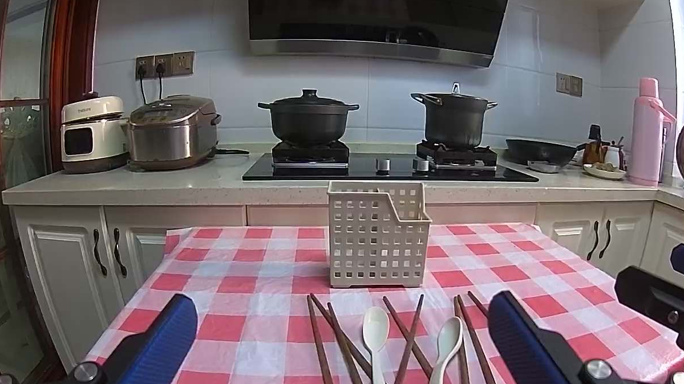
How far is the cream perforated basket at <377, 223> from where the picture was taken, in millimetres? 489 millimetres
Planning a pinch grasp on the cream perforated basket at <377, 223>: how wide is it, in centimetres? 14.1 centimetres
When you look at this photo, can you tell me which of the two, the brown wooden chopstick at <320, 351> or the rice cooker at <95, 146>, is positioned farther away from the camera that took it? The rice cooker
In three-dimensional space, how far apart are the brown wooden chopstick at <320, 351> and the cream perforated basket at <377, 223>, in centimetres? 19.7 centimetres
